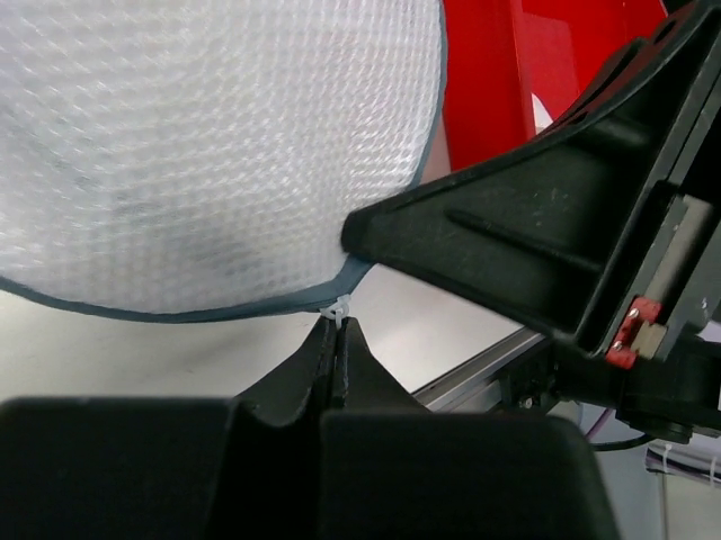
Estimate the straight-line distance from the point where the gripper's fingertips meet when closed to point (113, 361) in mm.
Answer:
122

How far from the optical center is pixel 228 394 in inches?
9.38

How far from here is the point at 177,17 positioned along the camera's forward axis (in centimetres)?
9.5

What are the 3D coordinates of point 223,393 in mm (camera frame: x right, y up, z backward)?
(-73, -65, -237)

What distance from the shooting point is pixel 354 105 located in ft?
0.407

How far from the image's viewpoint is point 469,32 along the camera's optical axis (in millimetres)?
304

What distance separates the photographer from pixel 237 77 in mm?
104

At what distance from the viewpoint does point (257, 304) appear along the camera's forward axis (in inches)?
4.93

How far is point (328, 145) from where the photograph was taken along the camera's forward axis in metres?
0.123

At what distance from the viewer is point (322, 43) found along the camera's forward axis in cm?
11.4

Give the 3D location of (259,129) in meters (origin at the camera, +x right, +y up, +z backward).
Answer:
(-0.025, 0.036, -0.109)

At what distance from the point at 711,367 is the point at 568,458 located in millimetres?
407

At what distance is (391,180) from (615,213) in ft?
0.223

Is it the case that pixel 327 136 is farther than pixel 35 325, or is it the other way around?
pixel 35 325

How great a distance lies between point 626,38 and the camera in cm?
57.2

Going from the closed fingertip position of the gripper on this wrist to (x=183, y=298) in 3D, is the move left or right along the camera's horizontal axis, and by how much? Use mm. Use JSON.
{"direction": "left", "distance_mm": 40}

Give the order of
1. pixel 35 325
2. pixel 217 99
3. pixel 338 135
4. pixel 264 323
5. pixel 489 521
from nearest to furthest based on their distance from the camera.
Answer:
pixel 489 521, pixel 217 99, pixel 338 135, pixel 35 325, pixel 264 323

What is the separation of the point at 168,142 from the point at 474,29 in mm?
273

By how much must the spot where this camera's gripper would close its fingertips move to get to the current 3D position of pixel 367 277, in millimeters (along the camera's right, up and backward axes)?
(12, 15, -152)

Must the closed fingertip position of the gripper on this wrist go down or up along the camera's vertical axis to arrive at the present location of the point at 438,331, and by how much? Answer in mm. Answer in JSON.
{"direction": "down", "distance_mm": 29}

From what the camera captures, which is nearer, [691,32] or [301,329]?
[691,32]

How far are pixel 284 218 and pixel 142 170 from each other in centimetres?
3.7

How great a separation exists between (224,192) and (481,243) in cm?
7.9

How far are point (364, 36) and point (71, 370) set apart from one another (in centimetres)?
18.2

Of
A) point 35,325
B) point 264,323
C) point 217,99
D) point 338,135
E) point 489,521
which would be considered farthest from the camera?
point 264,323

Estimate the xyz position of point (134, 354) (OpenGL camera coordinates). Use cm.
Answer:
(-10.6, -3.9, -20.8)

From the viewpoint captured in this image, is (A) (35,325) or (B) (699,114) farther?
(A) (35,325)
